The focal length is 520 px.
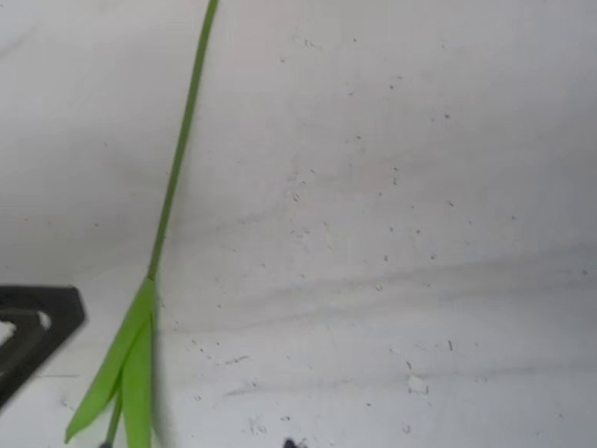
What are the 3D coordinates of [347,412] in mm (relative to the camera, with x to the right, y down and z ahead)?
(20, 82, 261)

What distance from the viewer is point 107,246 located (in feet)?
1.07

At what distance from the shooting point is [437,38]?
27.7cm

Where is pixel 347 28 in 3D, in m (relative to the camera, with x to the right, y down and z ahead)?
(0.025, -0.103, 0.295)

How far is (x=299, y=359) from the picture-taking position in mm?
272

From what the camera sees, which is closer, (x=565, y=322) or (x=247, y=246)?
(x=565, y=322)

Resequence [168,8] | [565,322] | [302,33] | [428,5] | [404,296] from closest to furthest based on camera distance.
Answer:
[565,322], [404,296], [428,5], [302,33], [168,8]

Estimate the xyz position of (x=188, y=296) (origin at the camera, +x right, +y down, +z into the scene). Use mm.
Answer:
(-66, 39, 299)

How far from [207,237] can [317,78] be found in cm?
10.6

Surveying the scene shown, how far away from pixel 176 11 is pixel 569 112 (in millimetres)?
238

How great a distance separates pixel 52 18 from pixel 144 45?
110 millimetres

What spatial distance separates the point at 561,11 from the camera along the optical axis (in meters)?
0.26

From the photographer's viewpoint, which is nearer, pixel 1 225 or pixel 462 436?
pixel 462 436

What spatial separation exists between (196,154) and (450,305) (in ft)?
0.53

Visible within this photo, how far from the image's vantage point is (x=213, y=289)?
295 millimetres

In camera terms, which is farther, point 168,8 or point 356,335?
point 168,8

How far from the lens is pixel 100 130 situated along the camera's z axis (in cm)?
34.6

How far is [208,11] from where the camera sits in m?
0.33

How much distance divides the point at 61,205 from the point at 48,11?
0.542 feet

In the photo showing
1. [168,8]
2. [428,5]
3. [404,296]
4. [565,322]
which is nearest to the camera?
[565,322]

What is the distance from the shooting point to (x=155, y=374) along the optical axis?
0.978 ft

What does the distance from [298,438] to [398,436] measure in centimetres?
4.7

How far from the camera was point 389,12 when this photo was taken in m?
0.29
